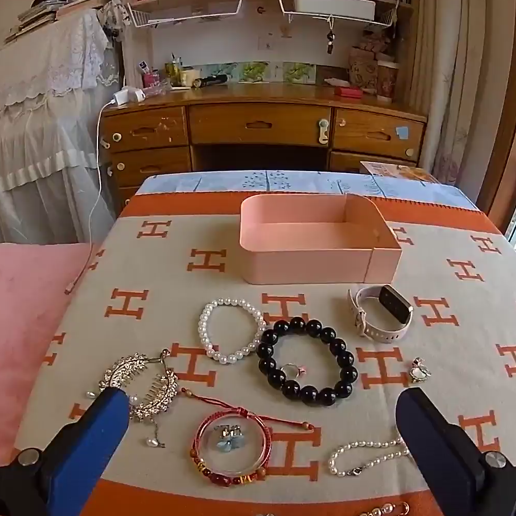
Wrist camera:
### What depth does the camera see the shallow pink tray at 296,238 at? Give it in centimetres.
about 41.1 centimetres

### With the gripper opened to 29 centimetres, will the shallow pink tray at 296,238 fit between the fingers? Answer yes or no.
yes

